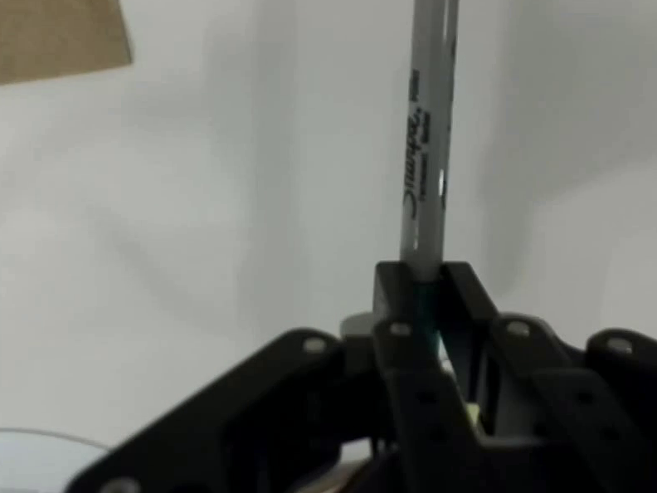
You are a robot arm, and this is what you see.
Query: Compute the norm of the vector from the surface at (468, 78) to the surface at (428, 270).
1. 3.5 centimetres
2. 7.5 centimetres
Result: 2
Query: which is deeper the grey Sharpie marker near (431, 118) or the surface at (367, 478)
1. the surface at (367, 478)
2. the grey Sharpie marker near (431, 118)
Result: 2
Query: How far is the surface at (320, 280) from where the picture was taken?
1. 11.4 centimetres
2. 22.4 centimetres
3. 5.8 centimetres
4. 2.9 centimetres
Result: 2
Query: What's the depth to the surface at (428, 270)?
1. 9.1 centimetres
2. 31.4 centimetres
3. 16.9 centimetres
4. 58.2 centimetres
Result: 3
